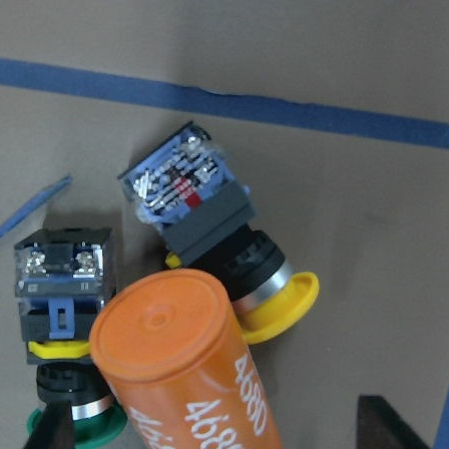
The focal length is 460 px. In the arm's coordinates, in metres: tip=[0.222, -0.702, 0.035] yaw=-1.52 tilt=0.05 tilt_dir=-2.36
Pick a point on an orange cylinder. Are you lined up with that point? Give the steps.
Orange cylinder: at (170, 353)
Going straight down, the gripper lands at: (211, 409)
Error right in the picture: about -0.014 m
Error up in the picture: about 0.032 m
Picture right, in the arm's axes = (cos(yaw), sin(yaw)) = (cos(-1.52), sin(-1.52)) = (0.051, -0.999)
Picture up, in the arm's axes = (-sin(yaw), cos(yaw)) = (0.999, 0.051)
Move = error right * picture right + error up * picture up = -0.014 * (0.051, -0.999) + 0.032 * (0.999, 0.051) = (0.031, 0.016) m
New position = tip + move = (0.222, -0.702) + (0.031, 0.016) = (0.253, -0.686) m
Distance to move = sqrt(0.031^2 + 0.016^2) = 0.035 m
Lined up (within 0.02 m)? 0.035 >= 0.02, so no
